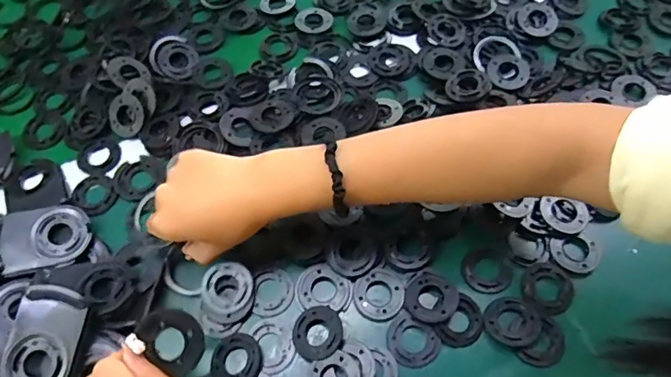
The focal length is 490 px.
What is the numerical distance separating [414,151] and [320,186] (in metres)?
0.072

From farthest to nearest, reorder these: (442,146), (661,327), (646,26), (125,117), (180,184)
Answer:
(646,26)
(125,117)
(180,184)
(442,146)
(661,327)

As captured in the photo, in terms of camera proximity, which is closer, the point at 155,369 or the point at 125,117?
the point at 155,369

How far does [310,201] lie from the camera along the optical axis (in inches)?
14.28

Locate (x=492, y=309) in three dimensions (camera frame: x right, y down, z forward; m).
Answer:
(0.136, 0.104, 0.423)

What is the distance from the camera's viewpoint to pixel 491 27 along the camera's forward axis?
1.841 ft

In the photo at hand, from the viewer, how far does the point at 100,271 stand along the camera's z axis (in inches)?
16.99

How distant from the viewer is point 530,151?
335 millimetres

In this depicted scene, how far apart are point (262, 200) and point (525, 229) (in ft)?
0.805

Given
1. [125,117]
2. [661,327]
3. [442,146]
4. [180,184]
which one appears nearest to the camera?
[661,327]

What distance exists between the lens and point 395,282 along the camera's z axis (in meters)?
0.436

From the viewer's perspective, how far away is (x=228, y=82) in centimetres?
53.6

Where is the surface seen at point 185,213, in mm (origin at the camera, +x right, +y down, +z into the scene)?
(-112, 19, 368)

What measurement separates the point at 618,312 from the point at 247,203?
0.314 metres

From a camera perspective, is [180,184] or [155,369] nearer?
[155,369]

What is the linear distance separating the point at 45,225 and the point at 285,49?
31.0cm

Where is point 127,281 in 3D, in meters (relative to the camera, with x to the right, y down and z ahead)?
(-0.181, 0.081, 0.427)

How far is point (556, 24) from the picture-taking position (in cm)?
55.4

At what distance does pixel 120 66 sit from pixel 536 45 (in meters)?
0.462

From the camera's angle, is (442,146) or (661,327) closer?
(661,327)

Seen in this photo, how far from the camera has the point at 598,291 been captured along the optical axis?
417mm

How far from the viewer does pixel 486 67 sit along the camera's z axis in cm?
53.6

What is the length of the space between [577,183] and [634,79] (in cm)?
25.8
